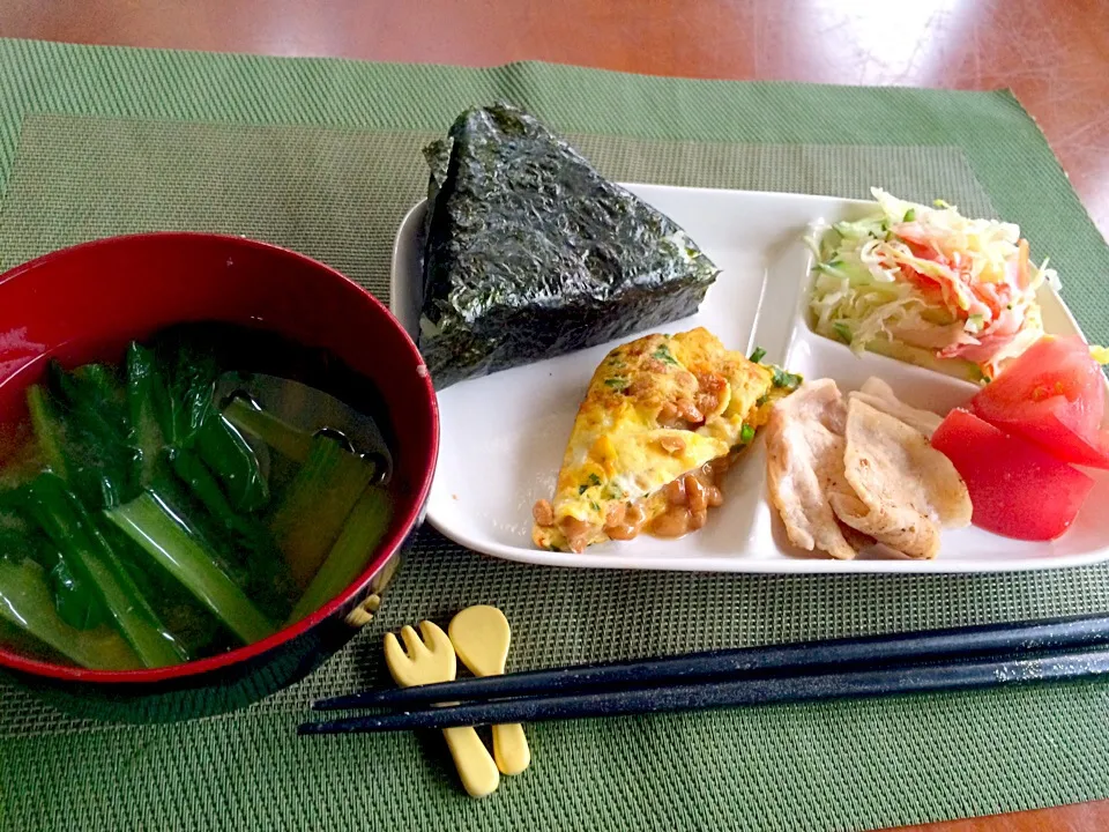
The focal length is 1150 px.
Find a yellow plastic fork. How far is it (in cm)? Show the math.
Position in the image: (431, 671)
Endpoints: (406, 628), (489, 794)
Size in the image = sqrt((489 - 406)**2 + (794 - 628)**2) = 186 px
Physical size ~ 4.9 cm
Depth = focal length * physical size / size in the image = 1150 * 4.9 / 186 = 30.3 cm
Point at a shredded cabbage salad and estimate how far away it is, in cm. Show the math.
Position in the image: (928, 283)
Endpoints: (817, 265), (1057, 288)
Size in the image = sqrt((1057 - 817)**2 + (288 - 265)**2) = 241 px
Physical size ~ 8.3 cm
Depth = focal length * physical size / size in the image = 1150 * 8.3 / 241 = 39.6 cm
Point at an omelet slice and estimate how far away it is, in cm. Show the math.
Position in the image: (656, 439)
Endpoints: (543, 548), (742, 356)
Size in the image = sqrt((742 - 543)**2 + (548 - 356)**2) = 277 px
Physical size ~ 8.3 cm
Depth = focal length * physical size / size in the image = 1150 * 8.3 / 277 = 34.5 cm
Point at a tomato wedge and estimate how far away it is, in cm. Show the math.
Position in the image: (1011, 480)
Endpoints: (939, 426), (1071, 522)
Size in the image = sqrt((1071 - 939)**2 + (522 - 426)**2) = 163 px
Physical size ~ 5.0 cm
Depth = focal length * physical size / size in the image = 1150 * 5.0 / 163 = 35.3 cm
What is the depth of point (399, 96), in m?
0.435
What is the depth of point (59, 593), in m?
0.259
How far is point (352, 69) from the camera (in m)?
0.438
